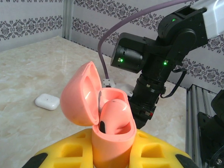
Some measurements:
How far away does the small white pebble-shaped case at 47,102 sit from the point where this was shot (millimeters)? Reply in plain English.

Measured from the camera, the small white pebble-shaped case at 47,102 is 379 millimeters away.

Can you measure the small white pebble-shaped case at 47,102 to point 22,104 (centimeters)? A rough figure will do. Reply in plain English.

The actual distance between the small white pebble-shaped case at 47,102 and point 22,104 is close to 7 centimeters.

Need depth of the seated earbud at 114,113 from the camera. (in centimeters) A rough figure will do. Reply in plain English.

Looking through the camera, the seated earbud at 114,113 is about 7 centimeters away.

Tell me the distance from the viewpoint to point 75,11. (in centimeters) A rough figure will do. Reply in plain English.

Point 75,11 sits 79 centimeters from the camera.

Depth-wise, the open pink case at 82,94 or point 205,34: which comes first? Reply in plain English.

In the comparison between the open pink case at 82,94 and point 205,34, the closer to the camera is the open pink case at 82,94.

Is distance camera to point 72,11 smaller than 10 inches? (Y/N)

N

